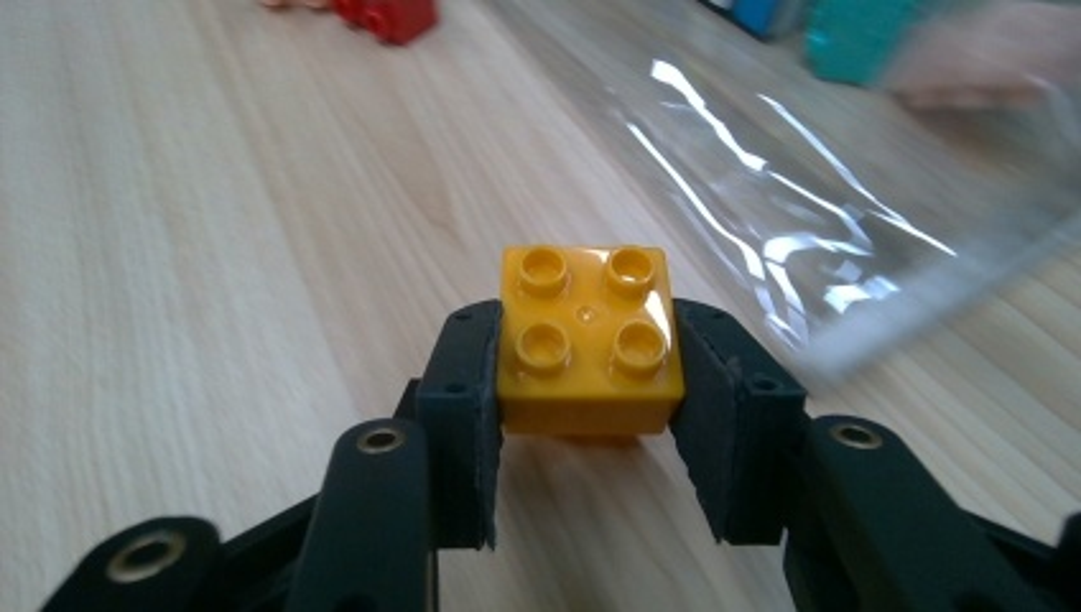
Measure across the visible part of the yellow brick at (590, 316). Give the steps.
True span ≈ 3.1 cm
Endpoints: (590, 248), (590, 434)
Span in the image = 434 - 248 = 186 px
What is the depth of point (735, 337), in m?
0.080
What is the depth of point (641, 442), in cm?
11.7
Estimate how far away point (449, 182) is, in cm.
15.7
